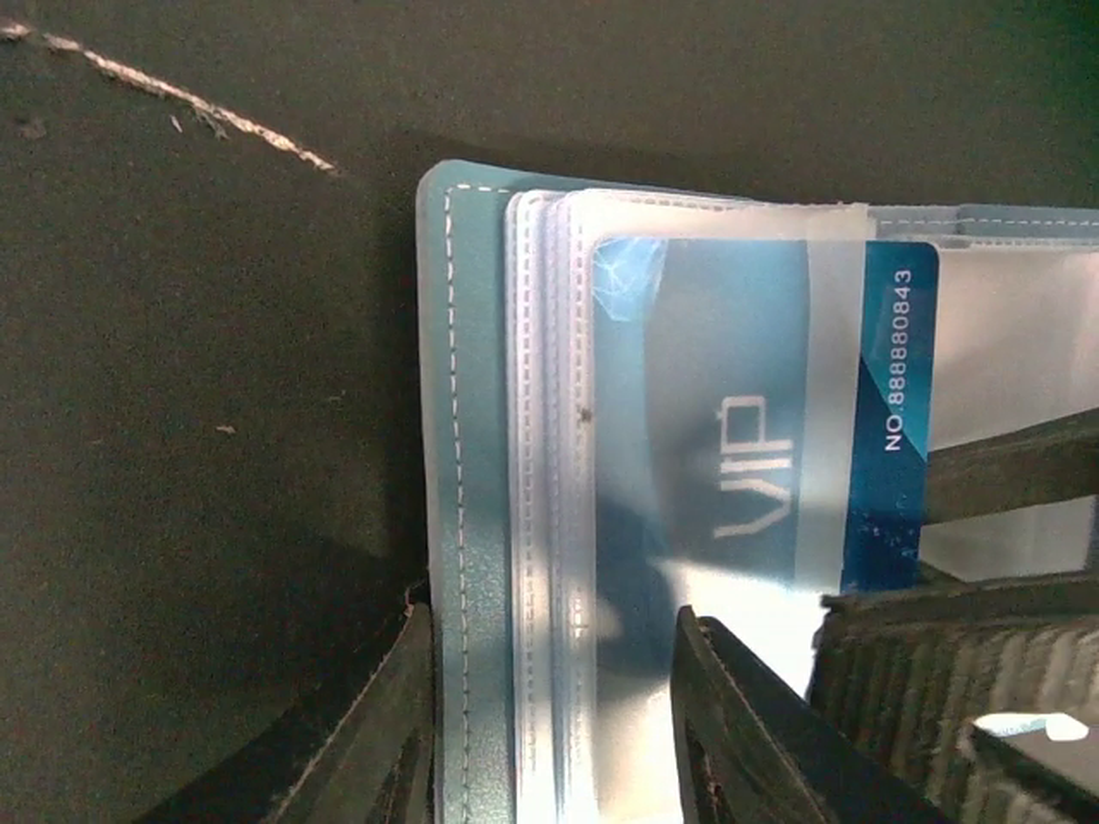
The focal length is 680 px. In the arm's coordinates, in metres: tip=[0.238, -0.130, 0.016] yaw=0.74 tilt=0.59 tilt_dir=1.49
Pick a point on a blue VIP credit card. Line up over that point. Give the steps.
Blue VIP credit card: pixel (893, 345)
Going straight down, the gripper lands at: (555, 650)
Error right in the image ≈ 0.048 m
Error up in the image ≈ 0.043 m
Image right, in the arm's axes = (cos(yaw), sin(yaw)) = (cos(0.74), sin(0.74)) = (0.738, 0.674)
Image up, in the arm's axes = (-sin(yaw), cos(yaw)) = (-0.674, 0.738)
Move = error right × image right + error up × image up = 0.048 × (0.738, 0.674) + 0.043 × (-0.674, 0.738) = (0.006, 0.064) m
Target = tip + move = (0.238, -0.130) + (0.006, 0.064) = (0.244, -0.066) m
Length of the move = √(0.006² + 0.064²) = 0.064 m
Already lined up (within 0.02 m)? 0.064 ≥ 0.02, so no
